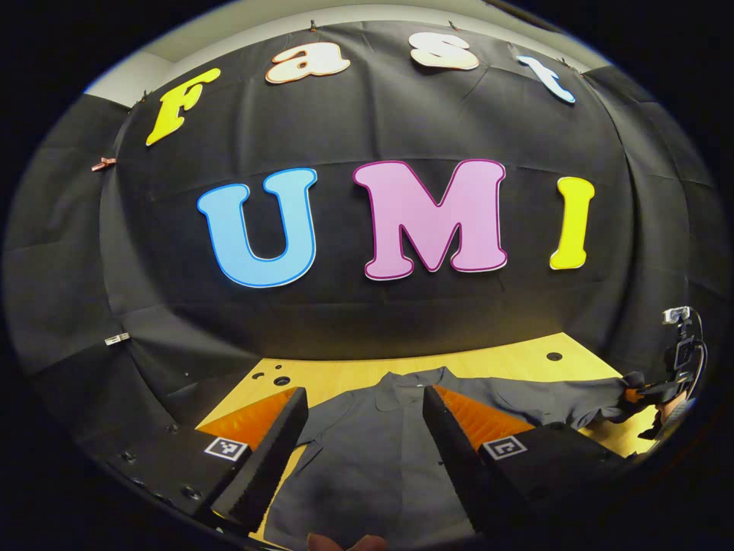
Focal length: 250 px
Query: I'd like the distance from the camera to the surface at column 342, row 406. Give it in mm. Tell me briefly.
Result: 499 mm.
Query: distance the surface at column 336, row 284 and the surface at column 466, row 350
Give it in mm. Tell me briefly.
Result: I'd say 457 mm.
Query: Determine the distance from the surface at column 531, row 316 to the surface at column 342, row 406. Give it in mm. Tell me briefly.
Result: 597 mm
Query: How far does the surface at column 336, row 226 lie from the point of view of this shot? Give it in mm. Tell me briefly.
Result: Maybe 539 mm.
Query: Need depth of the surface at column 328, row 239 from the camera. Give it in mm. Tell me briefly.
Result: Close to 552 mm.
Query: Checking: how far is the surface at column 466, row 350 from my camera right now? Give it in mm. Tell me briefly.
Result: I'd estimate 678 mm.
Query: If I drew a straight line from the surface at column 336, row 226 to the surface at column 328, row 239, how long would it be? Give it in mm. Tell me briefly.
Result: Looks like 40 mm.
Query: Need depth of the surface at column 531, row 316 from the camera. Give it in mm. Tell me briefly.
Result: It's about 602 mm away.
